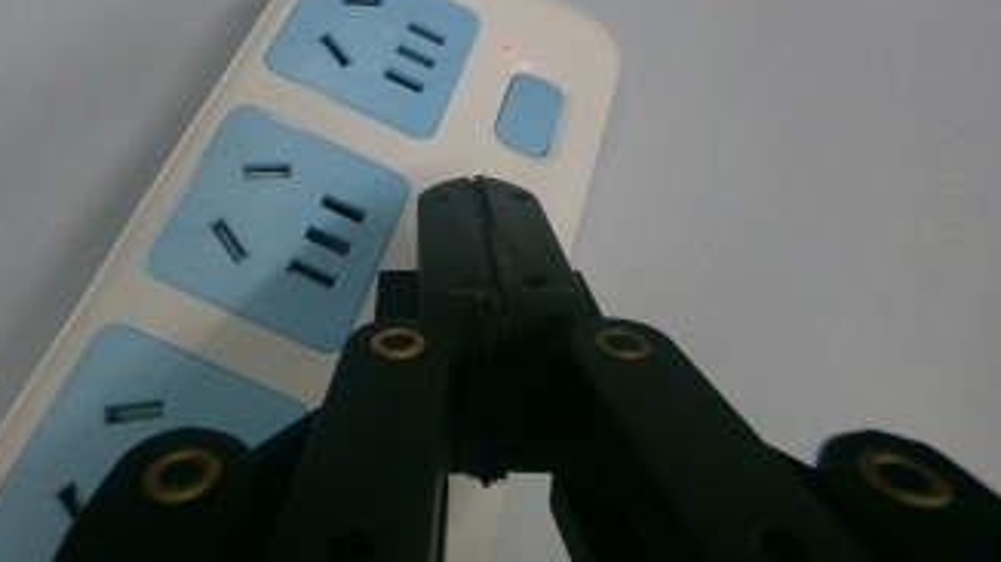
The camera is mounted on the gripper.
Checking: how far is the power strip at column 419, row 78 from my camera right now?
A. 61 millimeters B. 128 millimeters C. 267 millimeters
B
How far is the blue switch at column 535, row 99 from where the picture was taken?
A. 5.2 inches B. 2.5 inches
A
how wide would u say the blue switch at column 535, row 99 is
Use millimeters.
11 millimeters
